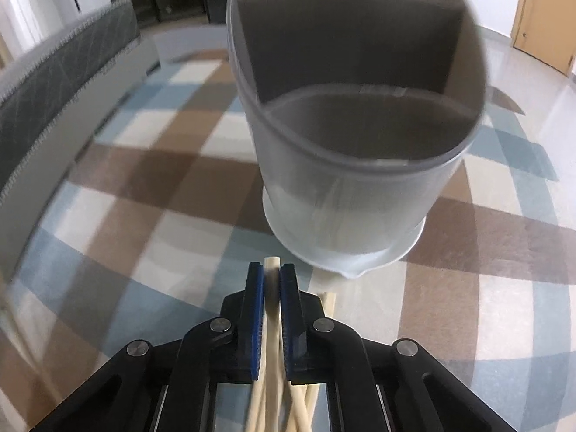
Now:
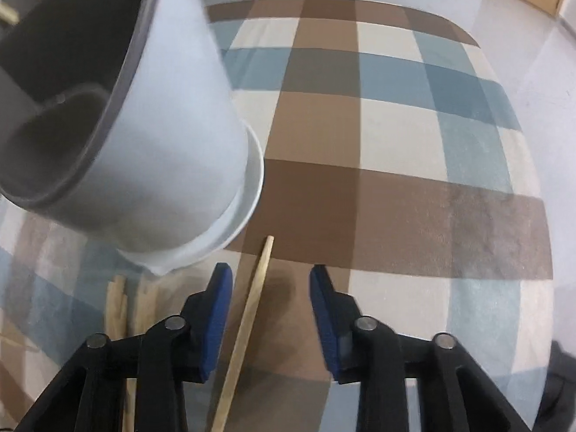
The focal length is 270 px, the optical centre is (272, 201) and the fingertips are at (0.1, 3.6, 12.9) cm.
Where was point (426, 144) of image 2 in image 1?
[507, 189]
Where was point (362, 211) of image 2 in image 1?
[479, 232]
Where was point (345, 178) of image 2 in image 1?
[466, 209]
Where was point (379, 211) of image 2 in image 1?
[488, 233]
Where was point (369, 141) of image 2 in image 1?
[474, 185]
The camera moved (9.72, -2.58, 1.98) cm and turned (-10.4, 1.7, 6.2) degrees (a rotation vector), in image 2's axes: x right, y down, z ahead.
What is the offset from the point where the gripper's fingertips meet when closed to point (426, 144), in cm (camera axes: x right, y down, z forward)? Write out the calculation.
Match in image 1: (507, 189)
Lens distortion: too large to triangulate
Depth ≈ 14.7 cm
Right of the camera ≈ 9.7 cm
Down from the camera ≈ -3.6 cm
From the fingertips = (right, down, depth) − fingertips = (9.7, -3.6, 14.7) − (0.1, 3.6, 12.9) = (9.6, -7.2, 1.8) cm
Is that point where the fingertips would close? no
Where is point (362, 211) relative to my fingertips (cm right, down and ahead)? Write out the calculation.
Match in image 1: (479, 232)
Lens distortion: too large to triangulate
Depth ≈ 13.6 cm
Right of the camera ≈ 4.7 cm
Down from the camera ≈ 0.5 cm
From the fingertips = (right, down, depth) − fingertips = (4.7, 0.5, 13.6) − (0.1, 3.6, 12.9) = (4.6, -3.1, 0.7) cm
Is that point where the fingertips would close? no
